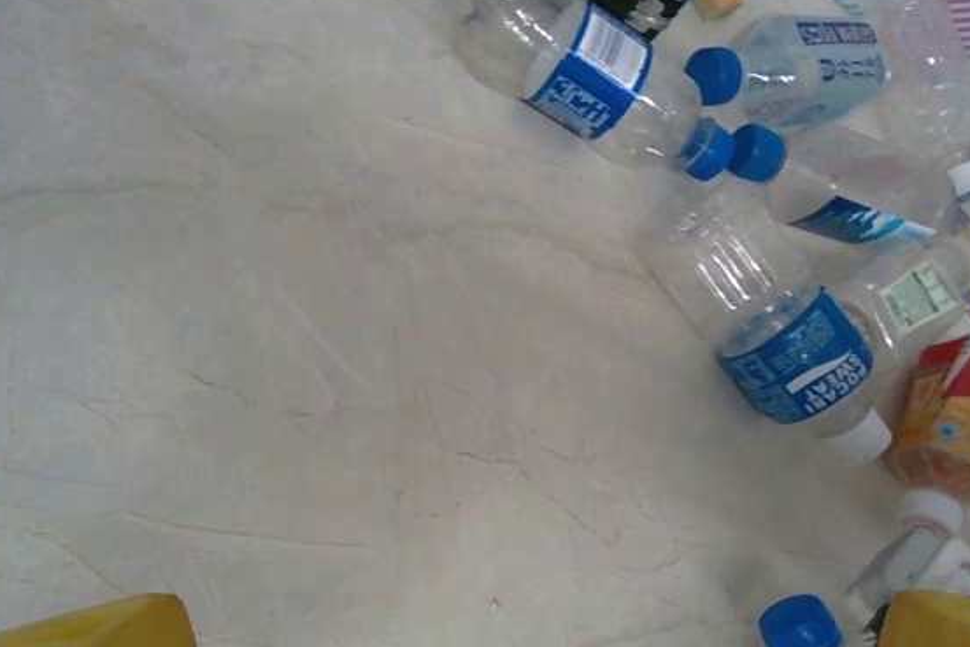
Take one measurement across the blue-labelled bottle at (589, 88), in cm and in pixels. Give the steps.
True size ≈ 5.5 cm
Edges: (562, 125), (632, 31)
Size in pixels = sqrt((632 - 562)^2 + (125 - 31)^2) = 117 px
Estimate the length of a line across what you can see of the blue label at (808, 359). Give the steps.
True size ≈ 6.2 cm
Edges: (748, 397), (857, 329)
Size in pixels = sqrt((857 - 748)^2 + (397 - 329)^2) = 128 px
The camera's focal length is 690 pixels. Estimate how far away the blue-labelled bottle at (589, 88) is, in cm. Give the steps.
Depth = focal length * true size / size in pixels = 690 * 5.5 / 117 = 32.4 cm
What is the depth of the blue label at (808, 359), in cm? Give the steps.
Depth = focal length * true size / size in pixels = 690 * 6.2 / 128 = 33.4 cm
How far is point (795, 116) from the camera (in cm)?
43.6
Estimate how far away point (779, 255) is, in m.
0.336
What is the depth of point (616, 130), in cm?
35.1
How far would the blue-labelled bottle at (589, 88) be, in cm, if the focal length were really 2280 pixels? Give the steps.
Depth = focal length * true size / size in pixels = 2280 * 5.5 / 117 = 107.2 cm
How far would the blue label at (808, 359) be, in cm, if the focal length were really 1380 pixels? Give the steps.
Depth = focal length * true size / size in pixels = 1380 * 6.2 / 128 = 66.8 cm
